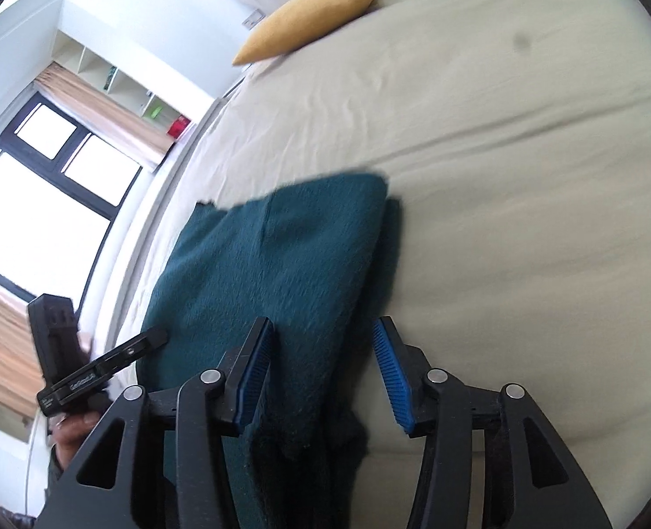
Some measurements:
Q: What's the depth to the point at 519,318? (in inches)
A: Looks like 3.7 in.
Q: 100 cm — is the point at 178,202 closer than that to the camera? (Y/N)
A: Y
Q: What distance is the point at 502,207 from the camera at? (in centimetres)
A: 12.0 cm from the camera.
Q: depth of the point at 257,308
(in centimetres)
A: It's 16.6 cm away.
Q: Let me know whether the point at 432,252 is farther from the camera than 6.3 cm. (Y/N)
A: Y
